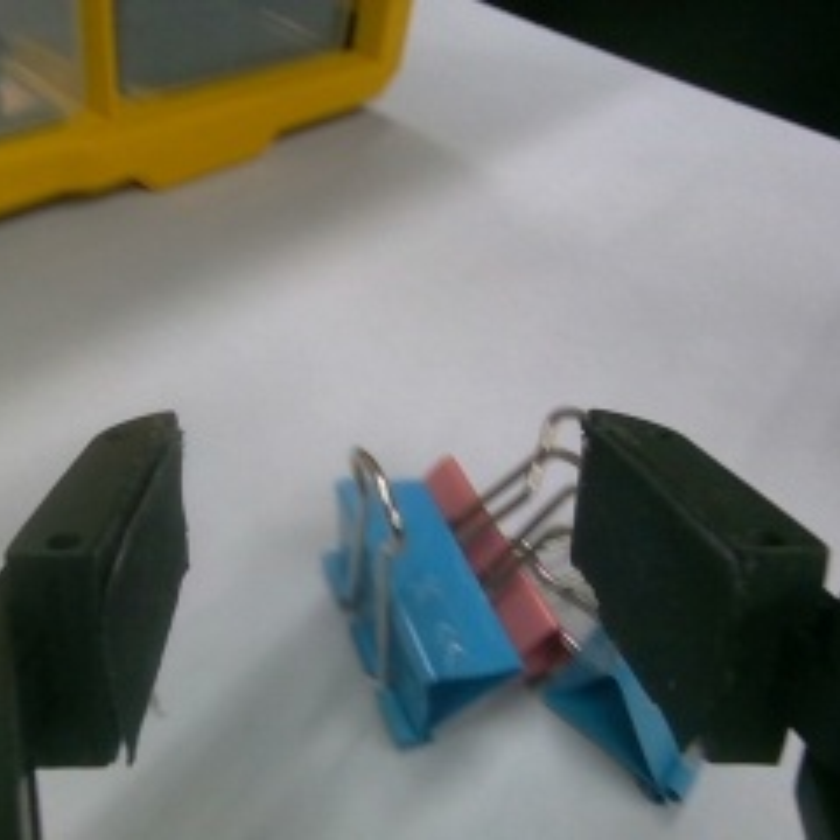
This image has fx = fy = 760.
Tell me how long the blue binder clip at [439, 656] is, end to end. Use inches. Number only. 1.8
